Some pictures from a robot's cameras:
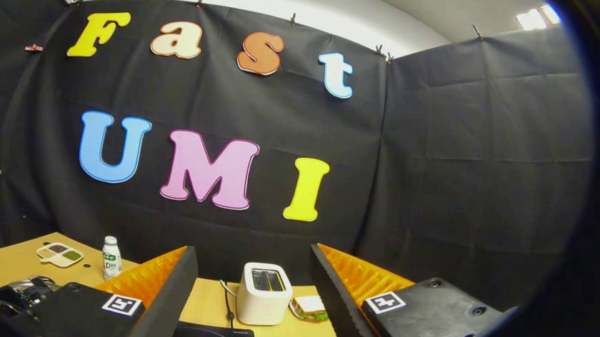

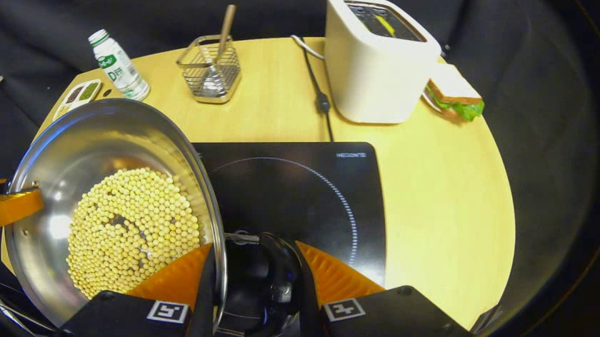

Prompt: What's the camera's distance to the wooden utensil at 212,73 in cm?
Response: 31.8

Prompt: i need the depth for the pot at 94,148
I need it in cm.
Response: 15.8

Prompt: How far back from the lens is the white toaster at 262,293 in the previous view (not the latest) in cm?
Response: 50.0

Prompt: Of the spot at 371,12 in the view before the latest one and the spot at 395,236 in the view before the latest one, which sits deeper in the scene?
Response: spot at 371,12 in the view before the latest one

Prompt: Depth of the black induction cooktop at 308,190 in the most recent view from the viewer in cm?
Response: 25.0

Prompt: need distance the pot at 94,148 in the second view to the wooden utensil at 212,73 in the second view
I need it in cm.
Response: 23.3

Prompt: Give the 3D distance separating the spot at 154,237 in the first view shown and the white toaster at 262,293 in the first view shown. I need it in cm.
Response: 57.2

